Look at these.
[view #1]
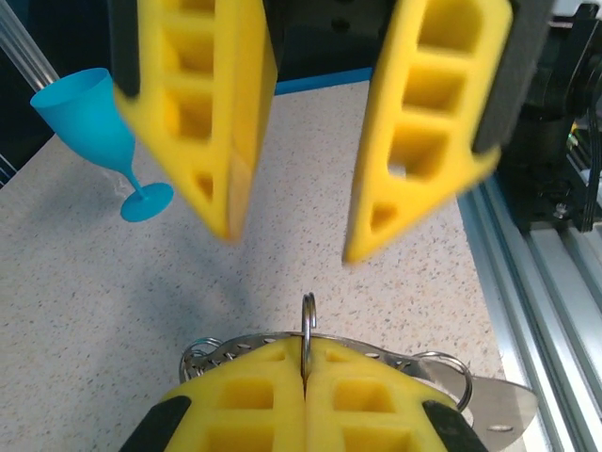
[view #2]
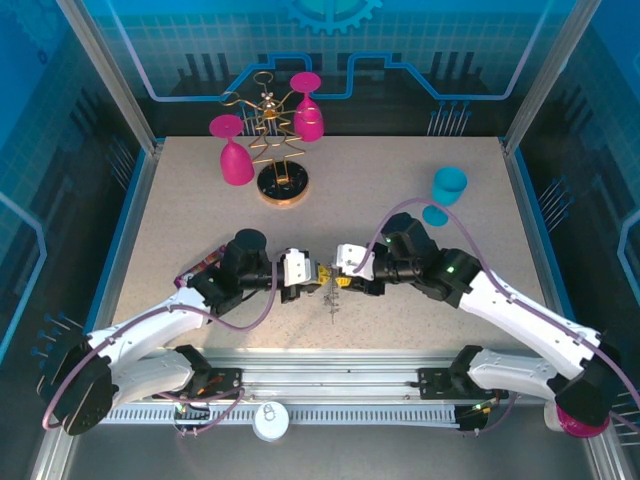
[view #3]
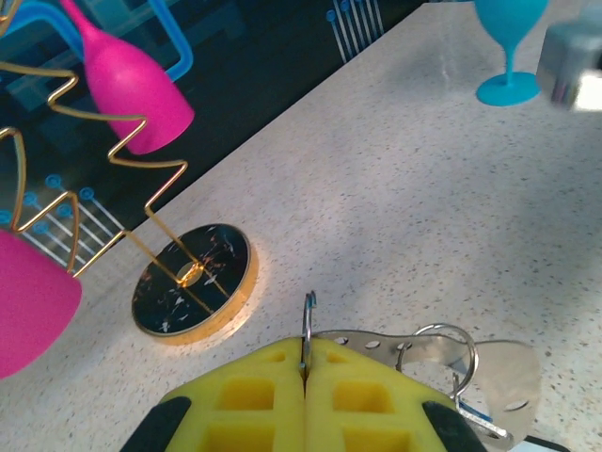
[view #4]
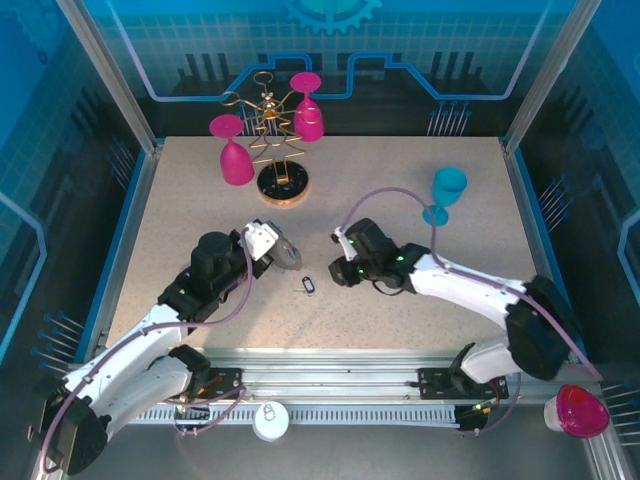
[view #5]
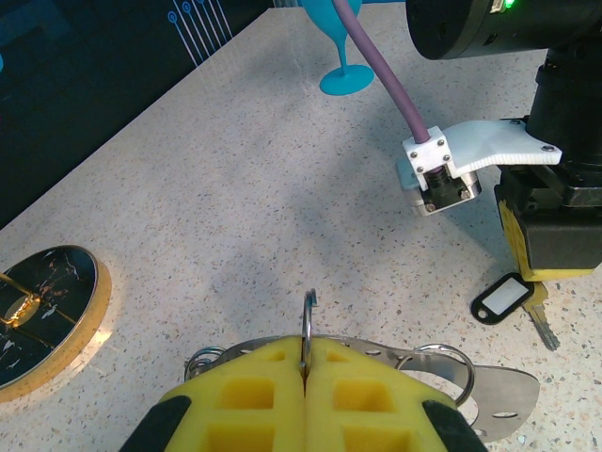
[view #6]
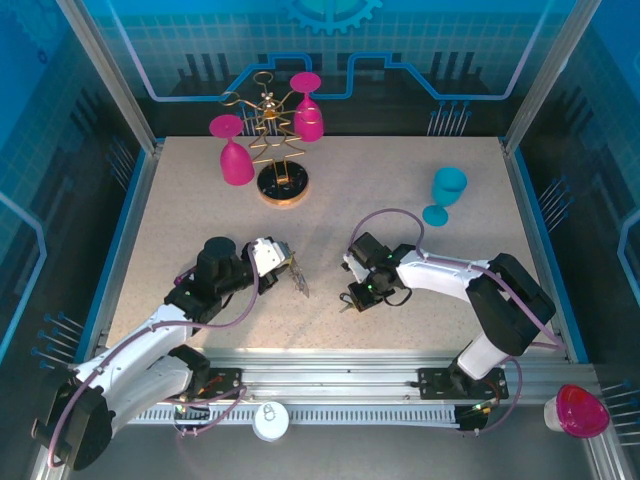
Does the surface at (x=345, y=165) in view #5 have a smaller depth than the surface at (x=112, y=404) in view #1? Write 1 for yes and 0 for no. 0
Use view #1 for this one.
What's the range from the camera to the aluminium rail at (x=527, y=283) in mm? 298
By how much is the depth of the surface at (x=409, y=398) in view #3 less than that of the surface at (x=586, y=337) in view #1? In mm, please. 196
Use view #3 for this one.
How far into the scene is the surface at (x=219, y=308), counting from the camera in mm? 370
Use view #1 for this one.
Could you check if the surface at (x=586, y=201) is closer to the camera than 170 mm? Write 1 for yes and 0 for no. 0
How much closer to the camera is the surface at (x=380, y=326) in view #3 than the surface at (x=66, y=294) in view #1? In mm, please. 89
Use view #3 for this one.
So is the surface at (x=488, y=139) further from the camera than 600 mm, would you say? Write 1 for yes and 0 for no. 0
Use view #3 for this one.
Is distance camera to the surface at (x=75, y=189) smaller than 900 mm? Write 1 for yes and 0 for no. 1
